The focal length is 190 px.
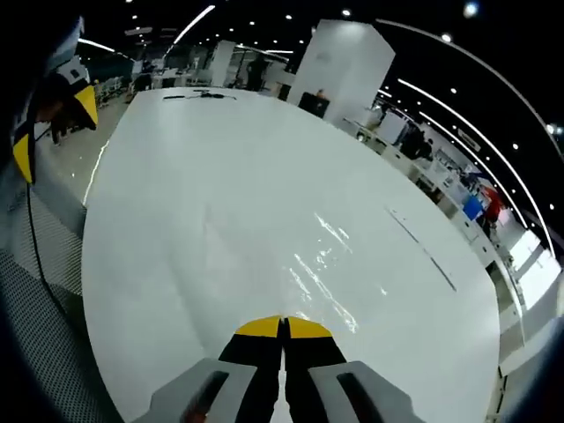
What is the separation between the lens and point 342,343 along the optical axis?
16.3cm

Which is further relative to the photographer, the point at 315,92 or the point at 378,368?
the point at 315,92

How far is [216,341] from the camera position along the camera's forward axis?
0.436 ft

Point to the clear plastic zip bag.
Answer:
(328,280)

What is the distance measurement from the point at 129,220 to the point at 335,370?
258mm

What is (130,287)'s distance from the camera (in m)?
0.132

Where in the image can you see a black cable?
(35,256)

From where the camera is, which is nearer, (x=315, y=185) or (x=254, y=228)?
(x=254, y=228)

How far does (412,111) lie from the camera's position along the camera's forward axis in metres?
3.405

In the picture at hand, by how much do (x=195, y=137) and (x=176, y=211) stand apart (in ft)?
0.884

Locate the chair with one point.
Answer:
(40, 343)

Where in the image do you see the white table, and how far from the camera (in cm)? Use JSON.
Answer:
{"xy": [194, 177], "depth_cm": 27.9}

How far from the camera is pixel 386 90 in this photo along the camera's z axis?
3606mm

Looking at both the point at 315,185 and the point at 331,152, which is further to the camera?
the point at 331,152

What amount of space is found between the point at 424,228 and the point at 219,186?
1.836 ft

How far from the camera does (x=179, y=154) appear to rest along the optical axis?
1.029ft

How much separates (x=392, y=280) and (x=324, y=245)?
13.1 centimetres

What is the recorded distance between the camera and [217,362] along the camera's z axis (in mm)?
53

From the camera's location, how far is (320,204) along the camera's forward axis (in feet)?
1.095

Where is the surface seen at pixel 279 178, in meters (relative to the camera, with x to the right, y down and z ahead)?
(-0.006, -0.090, 0.355)

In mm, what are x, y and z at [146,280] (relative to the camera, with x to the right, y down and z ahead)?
(-137, 56, 145)
